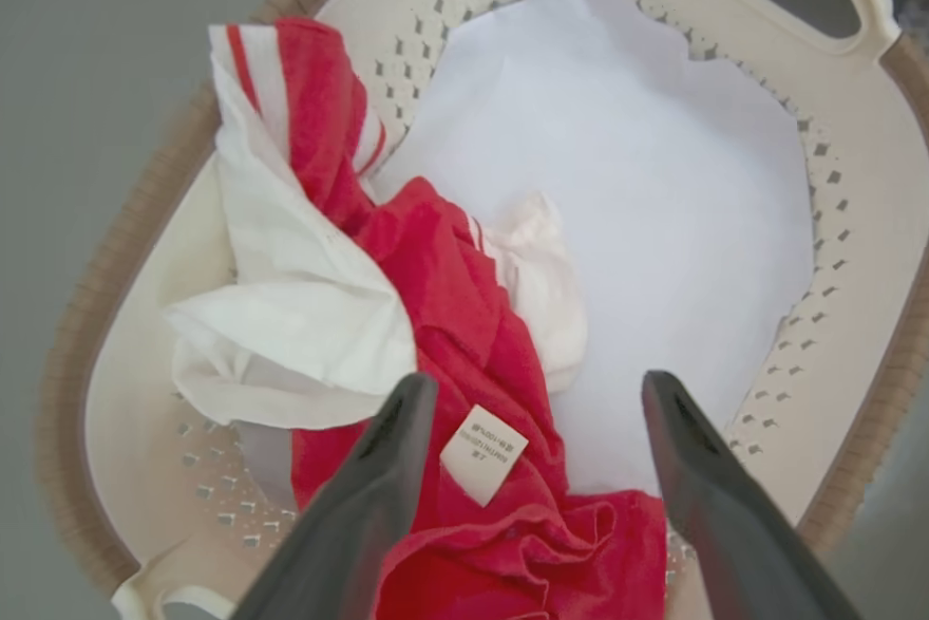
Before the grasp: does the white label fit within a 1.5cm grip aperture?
No.
